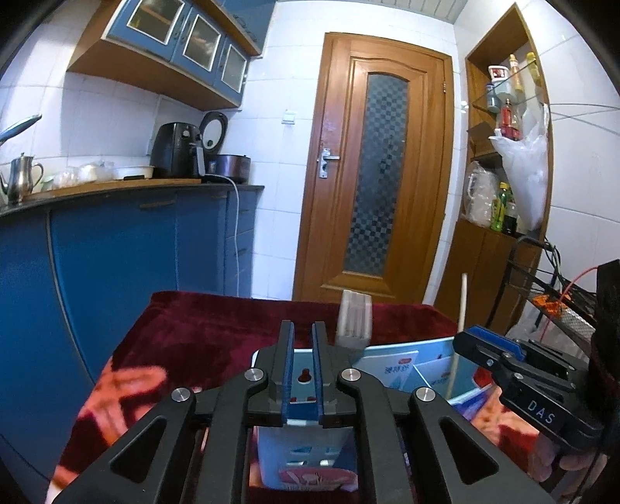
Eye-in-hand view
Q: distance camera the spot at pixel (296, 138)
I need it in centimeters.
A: It's about 130.0 cm away.
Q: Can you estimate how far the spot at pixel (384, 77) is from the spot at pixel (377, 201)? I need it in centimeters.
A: About 81.1 cm, straight-line.
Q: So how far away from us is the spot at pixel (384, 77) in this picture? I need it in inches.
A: Close to 42.0 in.
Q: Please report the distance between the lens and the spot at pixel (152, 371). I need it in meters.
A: It's 0.218 m away.
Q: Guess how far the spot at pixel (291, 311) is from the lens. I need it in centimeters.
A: 40.7 cm, roughly.
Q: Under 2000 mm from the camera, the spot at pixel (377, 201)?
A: Yes.
